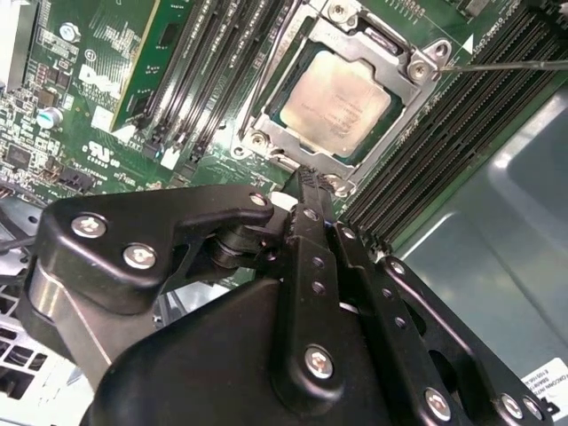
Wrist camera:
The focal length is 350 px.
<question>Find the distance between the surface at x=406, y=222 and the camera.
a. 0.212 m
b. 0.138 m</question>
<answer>a. 0.212 m</answer>
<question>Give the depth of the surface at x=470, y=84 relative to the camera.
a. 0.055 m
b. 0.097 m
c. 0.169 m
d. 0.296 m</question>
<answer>c. 0.169 m</answer>
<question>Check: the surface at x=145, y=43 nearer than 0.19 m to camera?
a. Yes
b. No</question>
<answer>a. Yes</answer>
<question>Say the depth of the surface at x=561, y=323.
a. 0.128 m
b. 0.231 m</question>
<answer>a. 0.128 m</answer>
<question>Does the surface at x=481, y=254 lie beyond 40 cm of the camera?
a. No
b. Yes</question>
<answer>a. No</answer>
